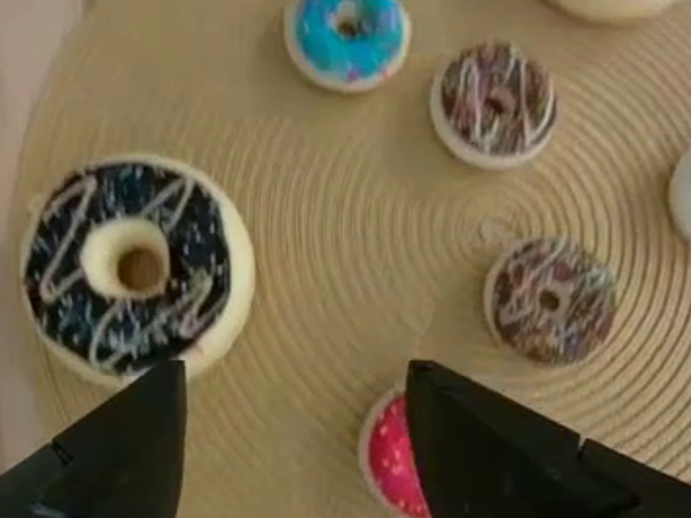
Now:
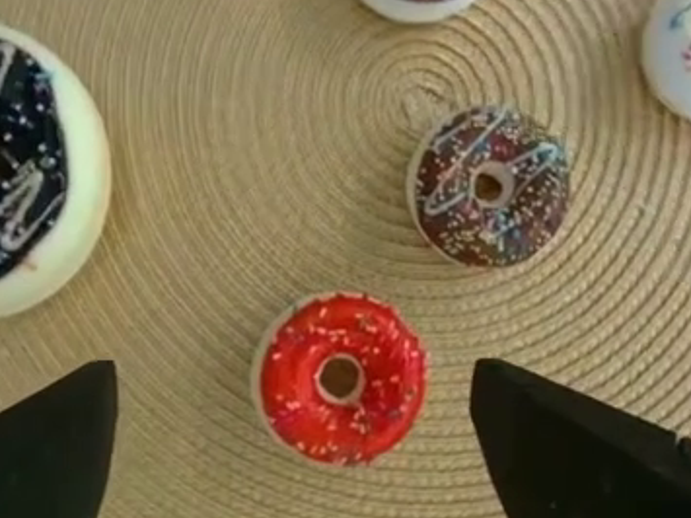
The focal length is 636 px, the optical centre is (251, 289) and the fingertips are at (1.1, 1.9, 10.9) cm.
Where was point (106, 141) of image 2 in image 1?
[252, 253]
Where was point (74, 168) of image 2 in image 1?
[234, 275]
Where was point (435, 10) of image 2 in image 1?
[508, 161]
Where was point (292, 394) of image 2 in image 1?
[397, 461]
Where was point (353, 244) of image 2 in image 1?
[440, 342]
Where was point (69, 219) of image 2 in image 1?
[227, 313]
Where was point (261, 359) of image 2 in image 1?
[369, 432]
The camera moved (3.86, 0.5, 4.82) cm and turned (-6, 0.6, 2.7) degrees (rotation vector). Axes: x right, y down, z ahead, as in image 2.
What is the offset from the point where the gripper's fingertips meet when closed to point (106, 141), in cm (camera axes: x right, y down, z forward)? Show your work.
Same point in image 1: (252, 253)
Lens distortion: small
Corrected for the turn = (252, 253) rotated by (6, -0.6, -2.7) degrees = (242, 186)
Disparity in x = 242 - 106 = 136 px
Pixels from centre = 242 - 251 = -9 px
Depth = (focal length * move right - pixels from centre * move ahead) / disparity = (636 * 3.86 - (-9) * 4.82) / 136 = (2454.96 - (-43.38)) / 136 = 2498.34 / 136 = 18.4 cm
Right of the camera = (x - centre x) * depth / focal length = (106 - 251) * 18.4 / 636 = -4.2 cm
Down from the camera = (y - centre y) * depth / focal length = (141 - 289) * 18.4 / 636 = -4.3 cm
From the fingertips = (right, down, depth) - fingertips = (-4.2, -4.3, 18.4) - (1.1, 1.9, 10.9) = (-5.3, -6.2, 7.5) cm
Between the fingers? no
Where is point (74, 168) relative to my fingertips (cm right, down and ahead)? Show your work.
Same point in image 1: (234, 275)
Lens distortion: small
Corrected for the turn = (234, 275) rotated by (6, -0.6, -2.7) degrees = (225, 209)
Disparity in x = 225 - 74 = 151 px
Pixels from centre = 225 - 251 = -26 px
Depth = (focal length * move right - pixels from centre * move ahead) / disparity = (636 * 3.86 - (-26) * 4.82) / 151 = (2454.96 - (-125.32)) / 151 = 2580.28 / 151 = 17.1 cm
Right of the camera = (x - centre x) * depth / focal length = (74 - 251) * 17.1 / 636 = -4.8 cm
Down from the camera = (y - centre y) * depth / focal length = (168 - 289) * 17.1 / 636 = -3.3 cm
From the fingertips = (right, down, depth) - fingertips = (-4.8, -3.3, 17.1) - (1.1, 1.9, 10.9) = (-5.9, -5.2, 6.2) cm
Between the fingers? no
